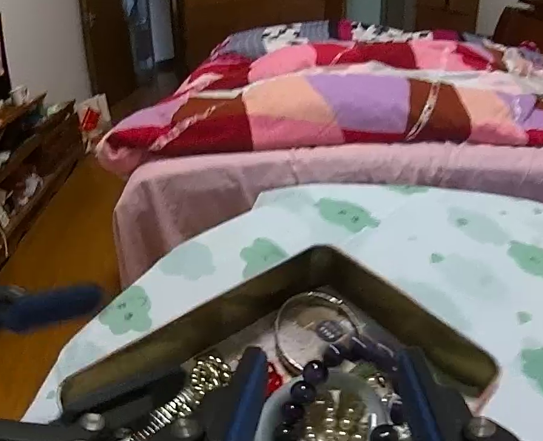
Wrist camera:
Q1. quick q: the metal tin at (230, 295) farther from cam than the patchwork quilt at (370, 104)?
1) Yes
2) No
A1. 2)

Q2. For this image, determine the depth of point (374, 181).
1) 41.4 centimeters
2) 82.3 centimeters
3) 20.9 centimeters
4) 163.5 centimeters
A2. 2)

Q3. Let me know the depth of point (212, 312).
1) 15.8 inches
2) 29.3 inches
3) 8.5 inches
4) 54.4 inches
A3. 3)

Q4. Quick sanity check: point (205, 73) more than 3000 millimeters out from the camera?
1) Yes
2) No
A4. 2)

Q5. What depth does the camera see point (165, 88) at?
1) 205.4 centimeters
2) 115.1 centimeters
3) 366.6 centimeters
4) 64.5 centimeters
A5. 3)

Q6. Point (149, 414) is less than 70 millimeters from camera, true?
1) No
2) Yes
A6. 1)

